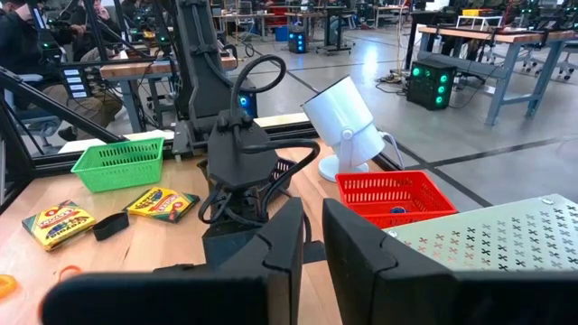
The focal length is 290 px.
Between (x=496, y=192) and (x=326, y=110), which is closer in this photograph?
(x=326, y=110)

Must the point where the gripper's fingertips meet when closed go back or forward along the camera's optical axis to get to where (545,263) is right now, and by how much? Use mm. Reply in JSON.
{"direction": "forward", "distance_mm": 112}

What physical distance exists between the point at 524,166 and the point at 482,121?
0.95 m

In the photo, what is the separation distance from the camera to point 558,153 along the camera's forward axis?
242.3 cm

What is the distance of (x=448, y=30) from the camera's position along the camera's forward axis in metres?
3.19

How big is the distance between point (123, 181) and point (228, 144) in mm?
394

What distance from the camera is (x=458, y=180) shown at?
6.914 feet

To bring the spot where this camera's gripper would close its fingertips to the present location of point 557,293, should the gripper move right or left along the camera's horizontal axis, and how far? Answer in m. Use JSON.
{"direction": "right", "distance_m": 0.022}

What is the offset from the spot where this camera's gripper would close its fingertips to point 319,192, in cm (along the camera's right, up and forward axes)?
(4.7, -4.0, 43.5)

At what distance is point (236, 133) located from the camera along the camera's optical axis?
0.912ft

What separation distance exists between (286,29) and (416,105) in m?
3.59

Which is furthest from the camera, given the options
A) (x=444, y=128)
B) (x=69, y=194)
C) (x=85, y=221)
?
(x=444, y=128)

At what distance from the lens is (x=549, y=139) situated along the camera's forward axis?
8.662ft

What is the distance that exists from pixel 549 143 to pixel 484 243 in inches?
126.42

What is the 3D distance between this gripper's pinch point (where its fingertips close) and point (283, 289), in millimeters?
61

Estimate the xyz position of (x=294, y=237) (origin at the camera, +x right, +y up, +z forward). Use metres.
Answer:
(0.002, -0.019, 0.073)

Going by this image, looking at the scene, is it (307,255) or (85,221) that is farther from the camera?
(85,221)

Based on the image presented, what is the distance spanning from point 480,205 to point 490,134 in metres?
1.27

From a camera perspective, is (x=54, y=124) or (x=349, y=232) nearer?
(x=349, y=232)

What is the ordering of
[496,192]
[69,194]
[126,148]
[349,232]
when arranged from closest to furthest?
1. [349,232]
2. [69,194]
3. [126,148]
4. [496,192]

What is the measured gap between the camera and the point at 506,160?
2.34 meters

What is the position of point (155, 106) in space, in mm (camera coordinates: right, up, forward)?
(-1305, 542, 2884)

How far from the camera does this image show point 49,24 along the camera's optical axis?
166.2 cm

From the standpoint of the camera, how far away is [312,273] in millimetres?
384

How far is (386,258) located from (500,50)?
3.77 m

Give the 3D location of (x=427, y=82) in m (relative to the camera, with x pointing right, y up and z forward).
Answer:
(1.602, 0.899, 3.350)

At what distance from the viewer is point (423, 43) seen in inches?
141.39
